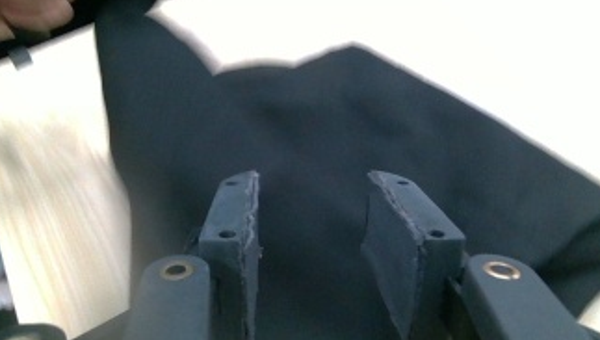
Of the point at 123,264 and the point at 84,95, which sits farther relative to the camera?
the point at 84,95

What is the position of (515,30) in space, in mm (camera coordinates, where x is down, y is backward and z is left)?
(-136, -407, -210)

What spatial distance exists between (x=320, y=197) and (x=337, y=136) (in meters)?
0.055

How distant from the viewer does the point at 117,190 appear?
29.7 centimetres

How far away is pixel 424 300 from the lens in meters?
0.077

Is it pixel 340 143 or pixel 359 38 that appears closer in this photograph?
pixel 340 143

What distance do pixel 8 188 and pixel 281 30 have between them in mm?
310

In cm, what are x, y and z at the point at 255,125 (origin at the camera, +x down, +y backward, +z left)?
(-3.1, -28.5, 3.2)

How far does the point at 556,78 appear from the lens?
34.2 cm

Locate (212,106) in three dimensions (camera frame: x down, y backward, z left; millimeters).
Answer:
(-46, -290, 63)

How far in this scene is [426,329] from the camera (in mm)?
79

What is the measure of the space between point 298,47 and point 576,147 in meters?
0.262

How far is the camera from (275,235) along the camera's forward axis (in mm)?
226

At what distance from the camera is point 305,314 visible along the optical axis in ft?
0.659

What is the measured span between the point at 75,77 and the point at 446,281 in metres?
0.467

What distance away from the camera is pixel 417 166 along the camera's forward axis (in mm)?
260

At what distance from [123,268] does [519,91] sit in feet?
1.064

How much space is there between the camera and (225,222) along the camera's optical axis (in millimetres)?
81

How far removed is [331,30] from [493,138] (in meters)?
0.238

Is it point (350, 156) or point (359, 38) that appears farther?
point (359, 38)

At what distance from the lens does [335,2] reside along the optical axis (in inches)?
19.52
